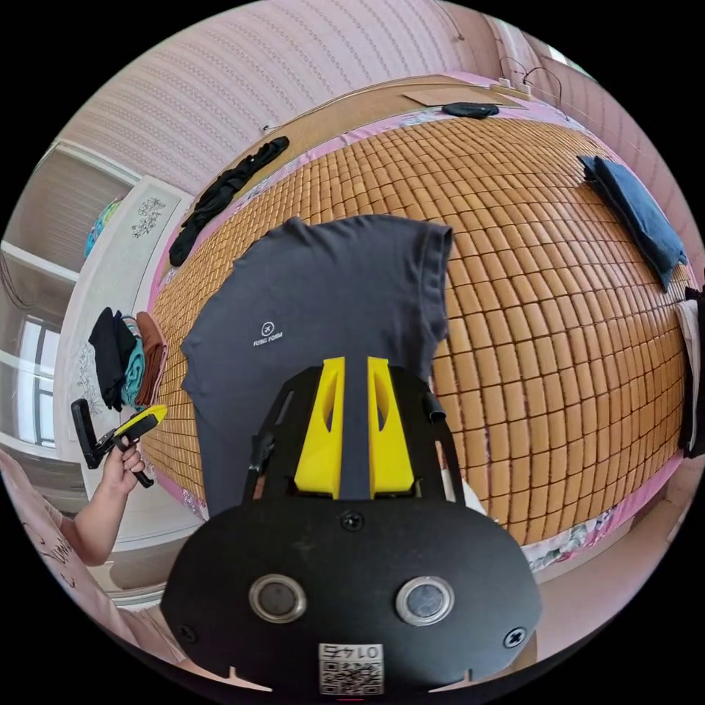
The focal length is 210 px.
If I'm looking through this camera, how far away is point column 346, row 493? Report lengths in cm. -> 18.9 centimeters
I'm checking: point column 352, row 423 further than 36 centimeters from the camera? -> nope
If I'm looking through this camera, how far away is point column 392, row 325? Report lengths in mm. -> 204 millimeters
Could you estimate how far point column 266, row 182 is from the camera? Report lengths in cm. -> 42.8 centimeters
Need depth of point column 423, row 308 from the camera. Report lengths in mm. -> 193 millimeters
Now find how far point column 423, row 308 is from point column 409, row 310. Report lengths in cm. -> 1.4 centimeters
